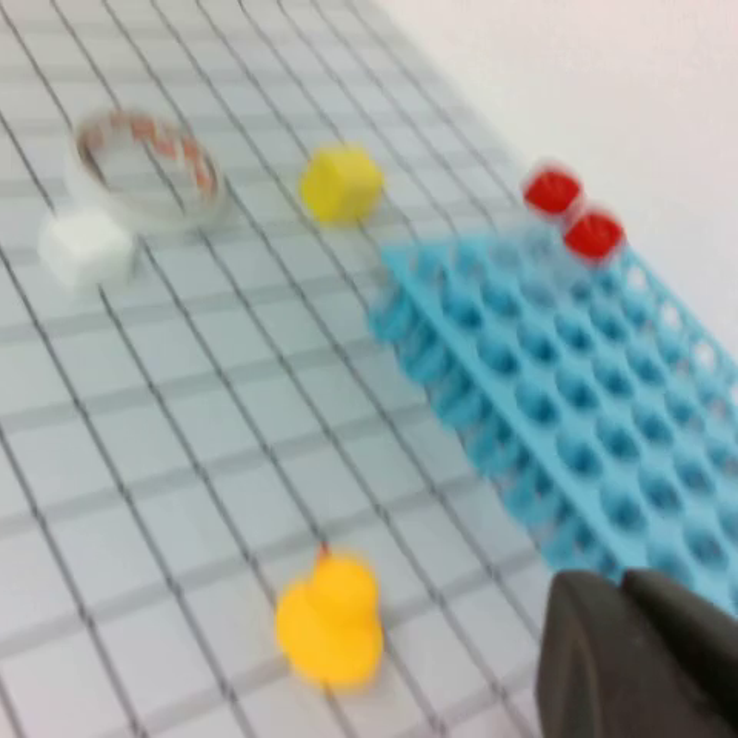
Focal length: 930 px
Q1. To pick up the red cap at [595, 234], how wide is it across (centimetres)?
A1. 2.9

